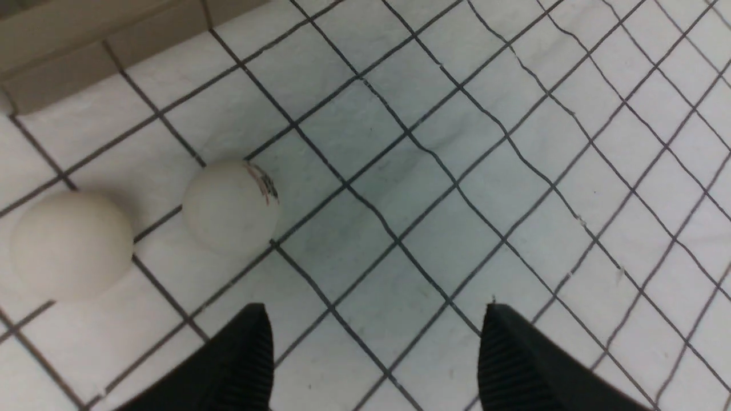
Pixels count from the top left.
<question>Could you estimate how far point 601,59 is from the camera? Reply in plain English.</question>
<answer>In camera coordinates, point 601,59 has a depth of 378 mm.</answer>
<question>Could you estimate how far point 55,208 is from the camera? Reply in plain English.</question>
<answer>In camera coordinates, point 55,208 has a depth of 195 mm.</answer>
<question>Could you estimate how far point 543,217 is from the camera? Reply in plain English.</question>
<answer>In camera coordinates, point 543,217 has a depth of 313 mm.</answer>
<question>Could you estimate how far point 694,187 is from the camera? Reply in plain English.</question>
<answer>In camera coordinates, point 694,187 has a depth of 369 mm.</answer>
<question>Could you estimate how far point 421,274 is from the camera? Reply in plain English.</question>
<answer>In camera coordinates, point 421,274 has a depth of 274 mm.</answer>
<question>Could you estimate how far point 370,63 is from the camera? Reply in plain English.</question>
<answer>In camera coordinates, point 370,63 has a depth of 306 mm.</answer>
